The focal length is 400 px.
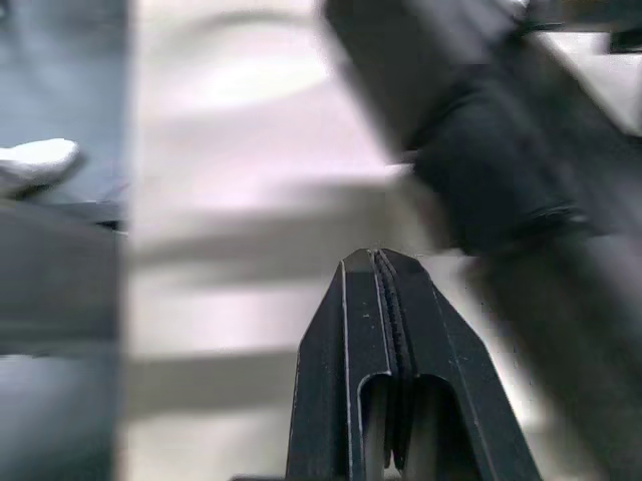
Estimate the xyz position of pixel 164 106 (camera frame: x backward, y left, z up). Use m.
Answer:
(-0.147, 0.057, 0.050)

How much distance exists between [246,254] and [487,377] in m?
0.082

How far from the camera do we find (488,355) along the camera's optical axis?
64 millimetres

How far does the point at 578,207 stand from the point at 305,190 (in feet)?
0.266

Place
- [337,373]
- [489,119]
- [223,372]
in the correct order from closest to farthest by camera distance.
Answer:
[337,373] < [489,119] < [223,372]

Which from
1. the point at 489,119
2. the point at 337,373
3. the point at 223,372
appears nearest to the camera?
the point at 337,373

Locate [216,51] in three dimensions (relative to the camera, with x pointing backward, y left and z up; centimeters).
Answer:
(-16.2, 4.1, 7.8)

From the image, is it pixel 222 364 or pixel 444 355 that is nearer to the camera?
pixel 444 355

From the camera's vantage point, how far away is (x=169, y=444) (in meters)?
0.100

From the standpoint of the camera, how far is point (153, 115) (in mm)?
144

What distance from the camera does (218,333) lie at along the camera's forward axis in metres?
0.113

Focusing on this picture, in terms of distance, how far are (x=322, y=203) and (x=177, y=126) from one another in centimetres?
6.1

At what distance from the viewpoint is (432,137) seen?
90 mm

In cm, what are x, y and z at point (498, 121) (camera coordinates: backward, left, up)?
(-8.2, -3.8, 2.5)

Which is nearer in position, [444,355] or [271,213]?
[444,355]

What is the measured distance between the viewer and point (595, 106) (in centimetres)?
9.1

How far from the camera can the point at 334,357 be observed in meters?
0.064

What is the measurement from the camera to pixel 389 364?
0.203 feet

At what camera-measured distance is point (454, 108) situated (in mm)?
86

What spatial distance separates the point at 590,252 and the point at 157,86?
149 millimetres

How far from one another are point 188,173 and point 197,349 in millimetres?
59

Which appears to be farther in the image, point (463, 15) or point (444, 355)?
point (463, 15)

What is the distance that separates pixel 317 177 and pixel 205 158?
4.0cm
